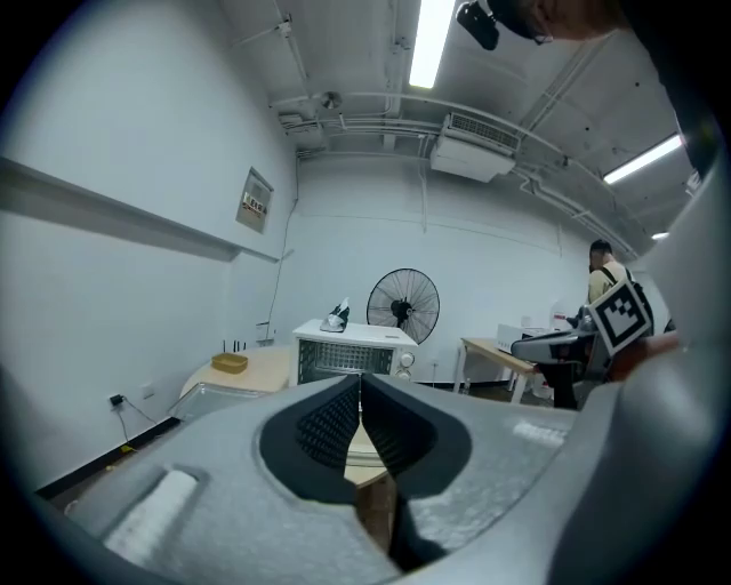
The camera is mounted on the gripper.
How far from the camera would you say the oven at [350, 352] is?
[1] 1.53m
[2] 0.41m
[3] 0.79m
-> 3
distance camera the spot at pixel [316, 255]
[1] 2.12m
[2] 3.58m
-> 1
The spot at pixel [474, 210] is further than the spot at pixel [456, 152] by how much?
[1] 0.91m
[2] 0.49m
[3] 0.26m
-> 2
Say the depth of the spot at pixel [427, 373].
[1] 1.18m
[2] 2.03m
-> 2
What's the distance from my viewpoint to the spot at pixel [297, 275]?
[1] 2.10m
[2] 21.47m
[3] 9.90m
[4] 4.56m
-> 1
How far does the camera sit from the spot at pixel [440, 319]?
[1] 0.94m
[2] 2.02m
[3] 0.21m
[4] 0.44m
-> 2
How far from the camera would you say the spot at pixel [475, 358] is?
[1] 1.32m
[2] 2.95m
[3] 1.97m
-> 3
